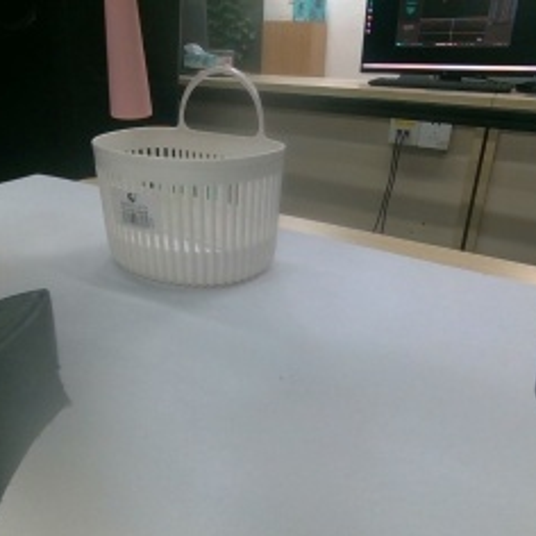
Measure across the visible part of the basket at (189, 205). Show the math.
Actual span ≈ 14.1 cm
Edge pixels: (101, 189), (282, 159)
Span in the image = √((282 - 101)² + (189 - 159)²) = 183 px
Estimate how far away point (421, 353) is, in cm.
30.4
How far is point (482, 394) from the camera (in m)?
0.269
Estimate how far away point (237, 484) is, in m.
0.212
